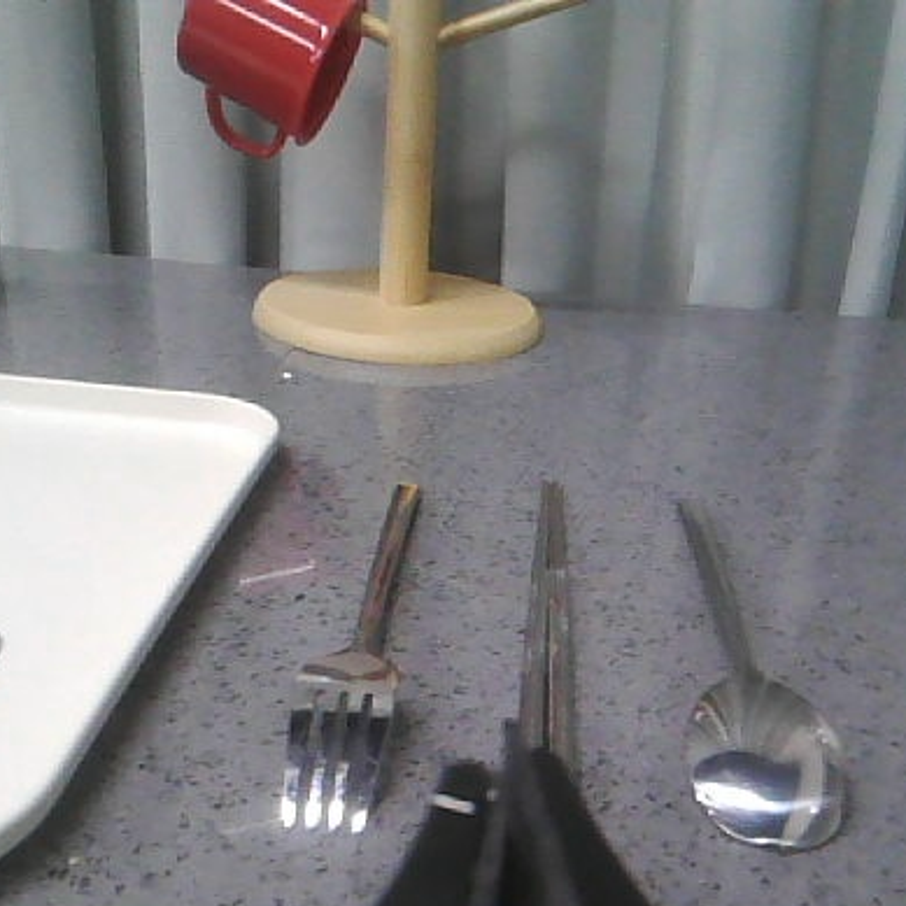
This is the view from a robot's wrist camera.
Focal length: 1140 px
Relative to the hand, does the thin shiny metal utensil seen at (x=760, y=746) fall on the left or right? Relative to the end effector, the thin shiny metal utensil seen at (x=760, y=746) falls on the right.
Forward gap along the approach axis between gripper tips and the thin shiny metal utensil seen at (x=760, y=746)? Along the tool axis, the thin shiny metal utensil seen at (x=760, y=746) sits beyond the tool tip by 136 mm.
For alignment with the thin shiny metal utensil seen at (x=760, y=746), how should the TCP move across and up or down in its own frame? The in-plane displacement from the gripper axis to the thin shiny metal utensil seen at (x=760, y=746) amounts to 60 mm to the right and 70 mm down.
